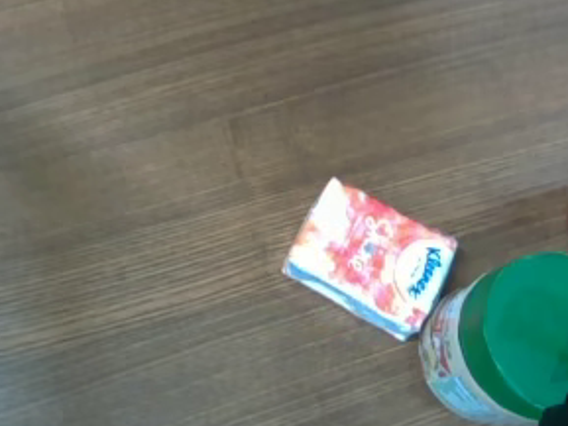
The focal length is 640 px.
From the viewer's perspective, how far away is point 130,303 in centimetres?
32.4

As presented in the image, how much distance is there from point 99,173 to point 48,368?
105mm

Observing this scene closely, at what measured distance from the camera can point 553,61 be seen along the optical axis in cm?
40.3

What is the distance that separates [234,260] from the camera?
1.108 ft

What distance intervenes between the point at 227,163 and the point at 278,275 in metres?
0.07

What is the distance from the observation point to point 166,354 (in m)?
0.32

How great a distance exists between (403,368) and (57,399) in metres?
0.17

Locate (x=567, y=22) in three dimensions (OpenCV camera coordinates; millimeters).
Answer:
(181, -123, 414)

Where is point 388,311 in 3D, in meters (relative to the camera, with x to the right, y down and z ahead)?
(0.050, 0.047, 0.311)

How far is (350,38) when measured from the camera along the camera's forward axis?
0.39 m

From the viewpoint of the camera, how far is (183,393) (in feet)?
1.03

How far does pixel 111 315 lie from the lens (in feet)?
1.05

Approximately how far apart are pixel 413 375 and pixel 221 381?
0.319 ft

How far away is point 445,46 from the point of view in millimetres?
398

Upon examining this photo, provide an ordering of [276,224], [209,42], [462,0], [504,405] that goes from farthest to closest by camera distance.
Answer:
[462,0], [209,42], [276,224], [504,405]

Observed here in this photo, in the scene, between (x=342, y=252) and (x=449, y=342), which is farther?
(x=342, y=252)

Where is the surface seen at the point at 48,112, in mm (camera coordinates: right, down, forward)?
(-134, -57, 355)

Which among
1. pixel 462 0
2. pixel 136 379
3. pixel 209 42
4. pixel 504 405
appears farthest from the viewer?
pixel 462 0

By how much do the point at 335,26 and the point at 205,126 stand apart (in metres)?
0.11

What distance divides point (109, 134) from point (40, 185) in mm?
47

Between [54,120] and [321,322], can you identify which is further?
[54,120]

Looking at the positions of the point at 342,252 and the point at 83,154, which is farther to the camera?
the point at 83,154

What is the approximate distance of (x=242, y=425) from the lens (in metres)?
0.31
